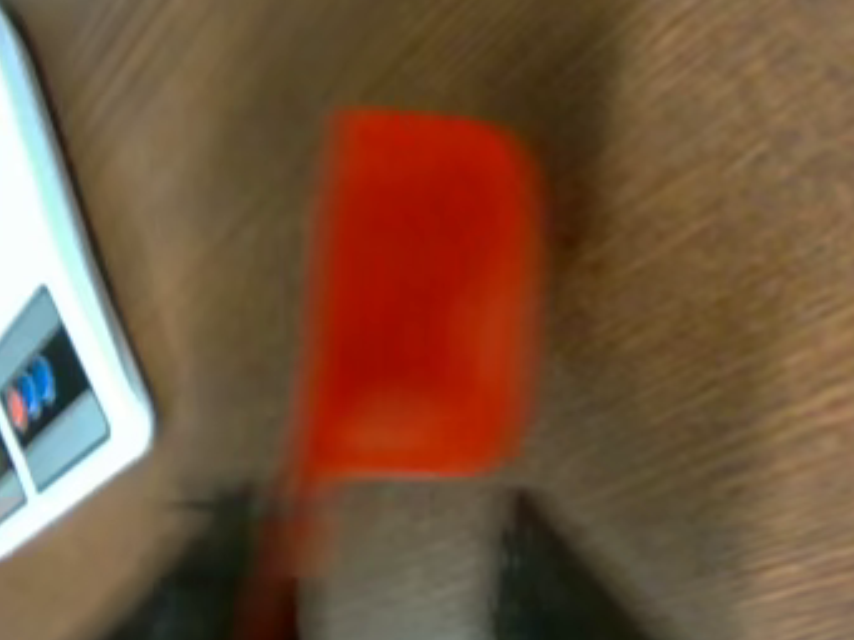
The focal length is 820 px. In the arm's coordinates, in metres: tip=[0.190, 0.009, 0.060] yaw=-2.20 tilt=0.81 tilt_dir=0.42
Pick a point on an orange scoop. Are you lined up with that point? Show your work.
Orange scoop: pixel (420, 287)
Spot straight below the gripper: (655, 401)
Offset right in the image ≈ -0.012 m
Offset up in the image ≈ 0.025 m
Image right, in the arm's axes = (cos(yaw), sin(yaw)) = (cos(-2.20), sin(-2.20)) = (-0.589, -0.808)
Image up, in the arm's axes = (-sin(yaw), cos(yaw)) = (0.808, -0.589)
Move = offset right · image right + offset up · image up = -0.012 · (-0.589, -0.808) + 0.025 · (0.808, -0.589) = (0.027, -0.005) m
Goal = tip + move = (0.190, 0.009) + (0.027, -0.005) = (0.217, 0.004) m
Distance to move = √(0.027² + (-0.005)²) = 0.027 m
Lined up (within 0.02 m)? 0.027 ≥ 0.02, so no
